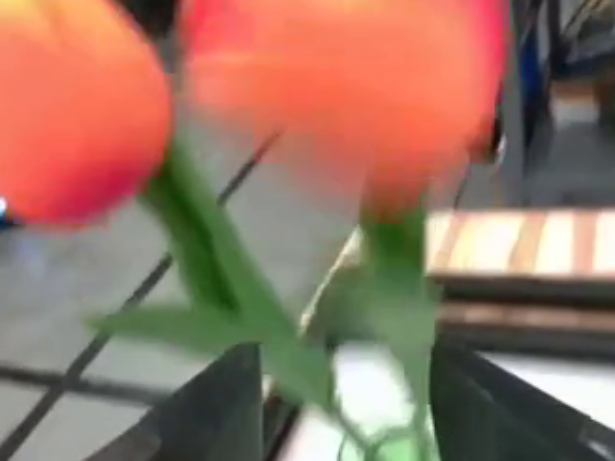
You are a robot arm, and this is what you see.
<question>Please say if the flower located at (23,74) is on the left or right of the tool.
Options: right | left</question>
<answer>left</answer>
